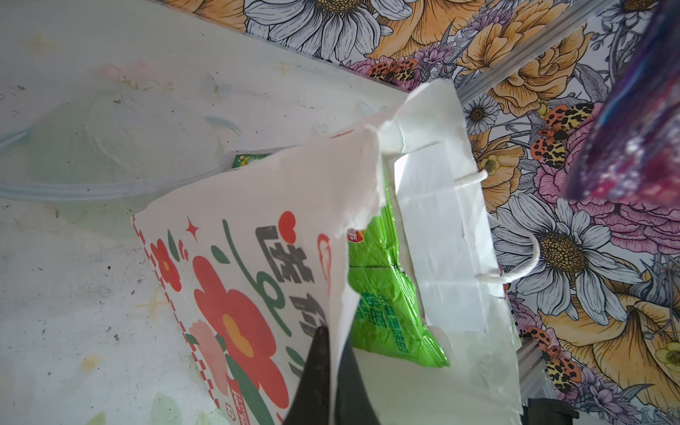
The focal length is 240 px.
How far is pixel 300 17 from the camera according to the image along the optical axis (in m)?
0.48

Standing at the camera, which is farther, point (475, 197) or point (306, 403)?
point (475, 197)

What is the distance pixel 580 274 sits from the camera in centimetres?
60.7

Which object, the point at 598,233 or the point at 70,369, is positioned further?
the point at 598,233

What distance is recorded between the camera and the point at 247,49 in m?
0.45

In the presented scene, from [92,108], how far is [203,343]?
310 millimetres

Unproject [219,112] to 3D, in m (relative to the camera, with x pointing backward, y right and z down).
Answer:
(-0.381, -0.179, -0.138)

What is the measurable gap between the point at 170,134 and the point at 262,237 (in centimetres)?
32.5

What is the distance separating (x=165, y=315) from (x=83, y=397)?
0.08 metres

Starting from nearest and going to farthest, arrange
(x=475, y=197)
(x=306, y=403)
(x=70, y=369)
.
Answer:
(x=306, y=403), (x=475, y=197), (x=70, y=369)

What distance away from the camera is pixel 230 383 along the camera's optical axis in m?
0.17

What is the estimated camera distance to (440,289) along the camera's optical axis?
0.20 metres

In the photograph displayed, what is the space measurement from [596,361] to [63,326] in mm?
1009

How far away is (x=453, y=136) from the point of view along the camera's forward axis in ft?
0.54

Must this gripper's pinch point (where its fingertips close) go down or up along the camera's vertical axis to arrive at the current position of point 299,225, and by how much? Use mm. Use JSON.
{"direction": "up", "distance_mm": 44}

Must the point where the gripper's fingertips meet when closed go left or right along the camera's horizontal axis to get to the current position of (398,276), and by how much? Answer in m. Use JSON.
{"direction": "right", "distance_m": 0.054}

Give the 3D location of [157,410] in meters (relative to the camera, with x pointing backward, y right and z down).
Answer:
(-0.248, -0.180, 0.200)

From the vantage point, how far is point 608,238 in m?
0.57

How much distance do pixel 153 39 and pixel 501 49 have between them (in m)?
0.83

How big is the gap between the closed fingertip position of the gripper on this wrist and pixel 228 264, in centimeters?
6.0

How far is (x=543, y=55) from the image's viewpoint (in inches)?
25.77

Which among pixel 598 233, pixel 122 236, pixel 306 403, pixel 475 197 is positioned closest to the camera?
pixel 306 403

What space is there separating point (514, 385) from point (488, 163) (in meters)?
0.75

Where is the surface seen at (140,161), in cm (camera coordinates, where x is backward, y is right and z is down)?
(-30.5, -24.4, -5.2)

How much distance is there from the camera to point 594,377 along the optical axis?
59.1 centimetres

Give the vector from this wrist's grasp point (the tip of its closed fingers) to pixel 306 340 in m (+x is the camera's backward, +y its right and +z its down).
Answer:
(0.000, -0.009, -0.001)
